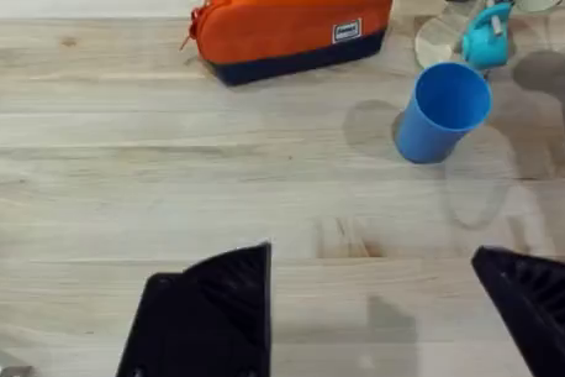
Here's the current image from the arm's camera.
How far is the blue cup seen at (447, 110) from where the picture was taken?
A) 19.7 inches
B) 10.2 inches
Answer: A
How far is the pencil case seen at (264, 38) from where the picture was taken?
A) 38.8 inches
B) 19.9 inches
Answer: B
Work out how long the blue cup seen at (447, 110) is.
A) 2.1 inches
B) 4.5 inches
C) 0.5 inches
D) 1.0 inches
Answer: B
